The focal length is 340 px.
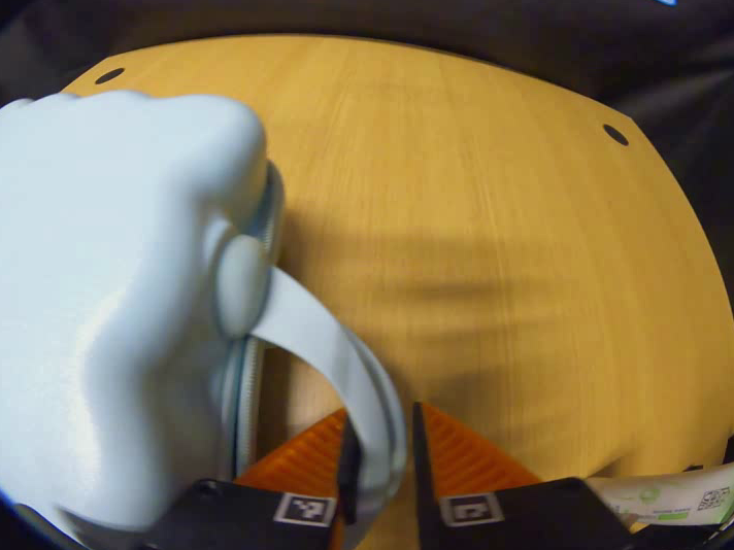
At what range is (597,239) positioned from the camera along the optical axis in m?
0.26

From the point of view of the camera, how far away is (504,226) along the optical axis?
0.25 m

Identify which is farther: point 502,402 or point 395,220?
point 395,220

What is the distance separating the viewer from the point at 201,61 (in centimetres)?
32.9

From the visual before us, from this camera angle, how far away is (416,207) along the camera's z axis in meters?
0.24

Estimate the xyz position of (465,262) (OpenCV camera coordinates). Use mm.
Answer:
(70, -10, 227)

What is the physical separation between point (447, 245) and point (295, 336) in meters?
0.15

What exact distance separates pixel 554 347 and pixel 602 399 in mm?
68

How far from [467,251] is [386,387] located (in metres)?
0.14

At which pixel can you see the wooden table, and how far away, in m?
[513, 237], 0.244 m

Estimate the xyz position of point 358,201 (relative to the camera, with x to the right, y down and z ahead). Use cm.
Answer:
(-0.7, -6.2, 24.1)

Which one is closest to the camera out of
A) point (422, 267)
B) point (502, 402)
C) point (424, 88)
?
point (502, 402)

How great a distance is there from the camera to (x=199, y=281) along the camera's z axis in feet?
0.28

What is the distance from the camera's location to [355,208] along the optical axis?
0.24 m

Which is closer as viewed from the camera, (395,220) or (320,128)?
(395,220)

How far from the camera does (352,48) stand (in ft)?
1.22

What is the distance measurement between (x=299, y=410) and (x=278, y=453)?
71 millimetres

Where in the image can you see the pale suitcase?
(80, 308)

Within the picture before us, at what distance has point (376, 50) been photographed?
0.38 metres
